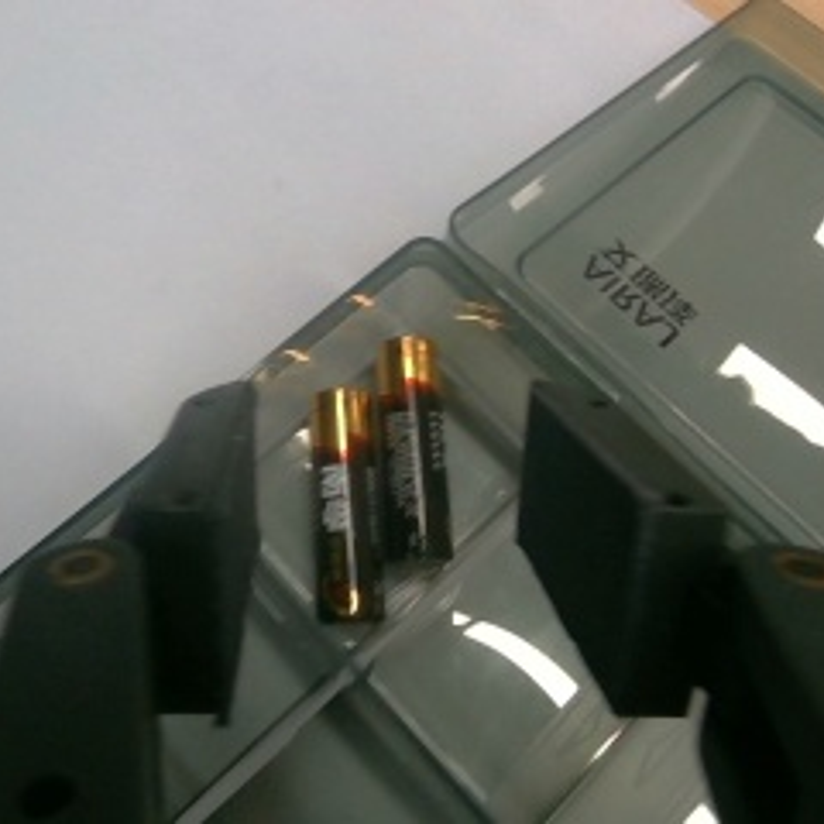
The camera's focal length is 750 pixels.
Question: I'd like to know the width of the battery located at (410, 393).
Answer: 1.3 cm wide.

